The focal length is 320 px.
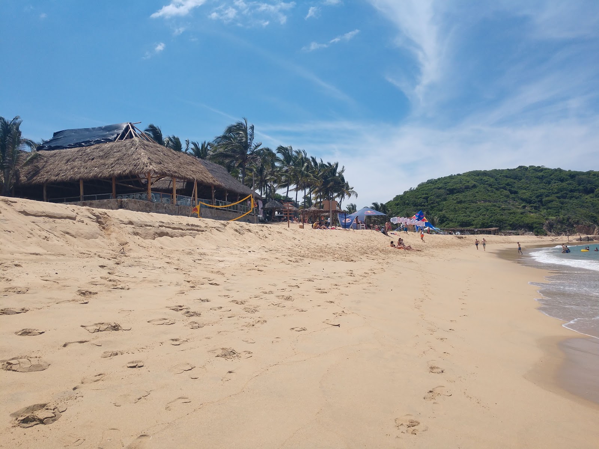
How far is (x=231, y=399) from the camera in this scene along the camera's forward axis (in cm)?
219

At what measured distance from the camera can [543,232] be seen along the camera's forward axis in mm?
55438

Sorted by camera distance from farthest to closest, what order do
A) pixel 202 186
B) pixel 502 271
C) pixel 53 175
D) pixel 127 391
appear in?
pixel 202 186, pixel 53 175, pixel 502 271, pixel 127 391

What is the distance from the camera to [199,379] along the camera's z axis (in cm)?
240

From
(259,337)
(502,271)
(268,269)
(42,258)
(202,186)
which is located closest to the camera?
(259,337)

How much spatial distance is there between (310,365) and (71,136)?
25.3 meters

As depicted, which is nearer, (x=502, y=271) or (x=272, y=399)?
(x=272, y=399)

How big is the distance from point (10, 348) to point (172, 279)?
2795mm

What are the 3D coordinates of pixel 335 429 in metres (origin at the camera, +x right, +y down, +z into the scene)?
(0.23, 1.30, 2.01)

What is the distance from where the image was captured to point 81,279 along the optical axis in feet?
14.2

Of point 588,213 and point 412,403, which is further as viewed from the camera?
point 588,213

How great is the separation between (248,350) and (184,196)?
707 inches

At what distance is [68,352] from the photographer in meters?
2.50

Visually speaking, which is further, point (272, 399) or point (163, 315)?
point (163, 315)

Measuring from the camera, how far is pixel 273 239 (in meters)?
12.1

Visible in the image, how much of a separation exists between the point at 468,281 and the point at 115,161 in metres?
16.1

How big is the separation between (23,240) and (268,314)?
4439 mm

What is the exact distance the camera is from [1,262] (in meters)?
4.23

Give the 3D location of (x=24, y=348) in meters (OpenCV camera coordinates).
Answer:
(-2.12, 0.95, 2.44)

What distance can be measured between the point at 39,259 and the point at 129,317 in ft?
8.58

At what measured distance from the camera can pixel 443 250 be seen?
22641mm

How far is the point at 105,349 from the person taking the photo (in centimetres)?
266

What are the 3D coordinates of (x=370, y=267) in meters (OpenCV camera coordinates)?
(2.09, 1.27, 9.31)
